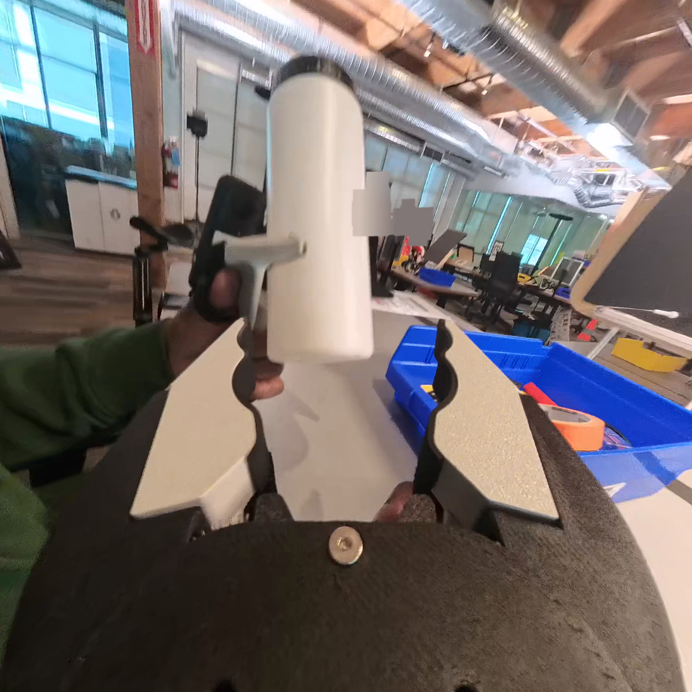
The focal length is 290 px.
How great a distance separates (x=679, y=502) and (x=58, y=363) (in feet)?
2.30

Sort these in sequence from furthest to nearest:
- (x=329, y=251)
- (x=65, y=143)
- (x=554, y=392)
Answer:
(x=65, y=143) → (x=554, y=392) → (x=329, y=251)

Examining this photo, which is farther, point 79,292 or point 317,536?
point 79,292

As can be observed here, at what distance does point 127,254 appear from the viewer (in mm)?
3412

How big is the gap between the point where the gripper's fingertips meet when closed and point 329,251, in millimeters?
39

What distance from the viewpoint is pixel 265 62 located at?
4.30 metres

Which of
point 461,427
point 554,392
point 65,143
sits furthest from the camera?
point 65,143

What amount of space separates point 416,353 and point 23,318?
8.470ft

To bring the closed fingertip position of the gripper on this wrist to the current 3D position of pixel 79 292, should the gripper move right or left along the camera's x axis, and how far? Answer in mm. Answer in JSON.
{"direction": "left", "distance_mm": 2134}

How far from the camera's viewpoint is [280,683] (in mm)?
37

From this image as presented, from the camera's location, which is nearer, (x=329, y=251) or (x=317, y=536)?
(x=317, y=536)

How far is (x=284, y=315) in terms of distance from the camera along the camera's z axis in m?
0.16

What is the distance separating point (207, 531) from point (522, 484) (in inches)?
2.75

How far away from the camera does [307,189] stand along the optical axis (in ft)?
0.53

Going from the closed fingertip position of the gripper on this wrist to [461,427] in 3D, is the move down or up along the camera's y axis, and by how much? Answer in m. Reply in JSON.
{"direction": "down", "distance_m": 0.036}

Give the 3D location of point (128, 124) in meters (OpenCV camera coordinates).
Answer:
(-2.877, -2.930, 3.846)

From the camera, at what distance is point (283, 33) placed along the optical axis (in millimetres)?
3619

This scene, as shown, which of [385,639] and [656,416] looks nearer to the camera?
[385,639]

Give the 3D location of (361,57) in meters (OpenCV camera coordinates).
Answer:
(0.211, -3.882, 3.911)

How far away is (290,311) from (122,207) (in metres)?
4.11

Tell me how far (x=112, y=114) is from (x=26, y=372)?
5.36 meters

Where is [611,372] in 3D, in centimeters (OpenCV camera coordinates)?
(35.8, 3.6, 39.2)

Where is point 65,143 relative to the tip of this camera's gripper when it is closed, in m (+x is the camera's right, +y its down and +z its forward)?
(-3.344, -2.401, 3.312)

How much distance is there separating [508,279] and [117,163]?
534.8 centimetres

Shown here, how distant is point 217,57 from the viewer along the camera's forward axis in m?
4.58

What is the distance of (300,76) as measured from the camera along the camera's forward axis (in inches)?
6.52

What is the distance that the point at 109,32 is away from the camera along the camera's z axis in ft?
11.40
